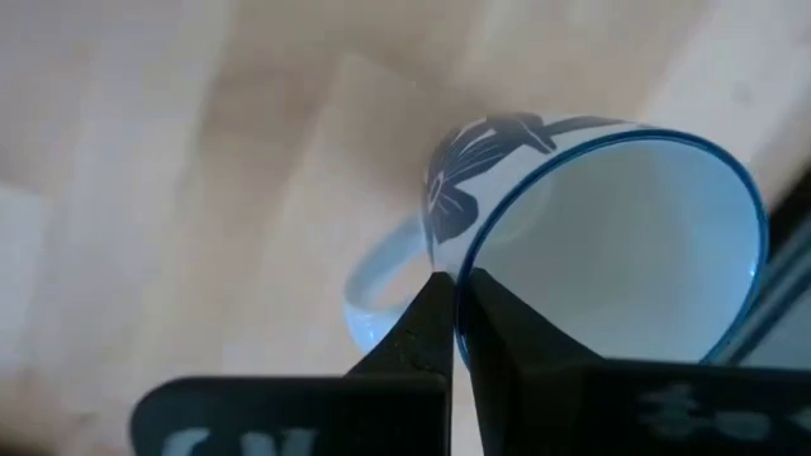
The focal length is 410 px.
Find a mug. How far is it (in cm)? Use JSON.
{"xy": [601, 208], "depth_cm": 14.1}
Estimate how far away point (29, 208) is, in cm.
18.5
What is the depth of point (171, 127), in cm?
17.7
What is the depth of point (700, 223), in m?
0.127
